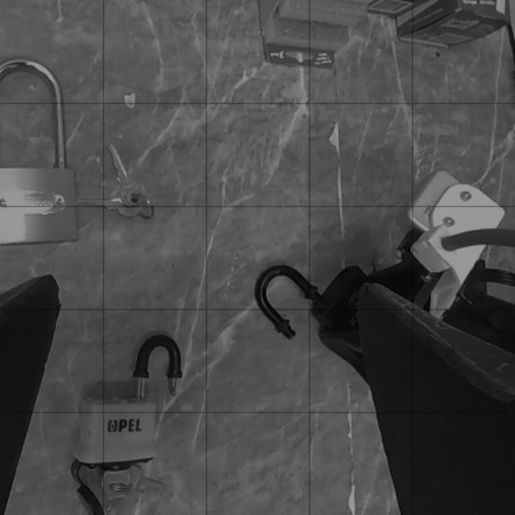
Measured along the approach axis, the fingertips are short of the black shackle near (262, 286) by 14.1 cm.
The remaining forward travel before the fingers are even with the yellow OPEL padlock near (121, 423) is 3.2 cm.
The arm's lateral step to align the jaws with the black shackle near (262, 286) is 3.0 cm right.
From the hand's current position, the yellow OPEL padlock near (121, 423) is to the left.
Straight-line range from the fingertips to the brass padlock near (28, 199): 20.5 cm.
